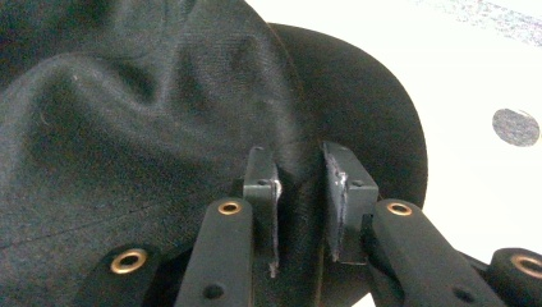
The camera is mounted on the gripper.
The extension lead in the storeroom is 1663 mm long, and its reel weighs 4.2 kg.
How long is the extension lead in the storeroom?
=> 1663 mm
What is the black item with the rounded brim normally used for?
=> It is worn to keep the sun out of the eyes.
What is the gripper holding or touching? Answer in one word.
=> Cap
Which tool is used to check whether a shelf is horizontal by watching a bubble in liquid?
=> A spirit level
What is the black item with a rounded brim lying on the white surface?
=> It is a black cap.
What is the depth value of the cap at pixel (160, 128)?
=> 5.1 inches
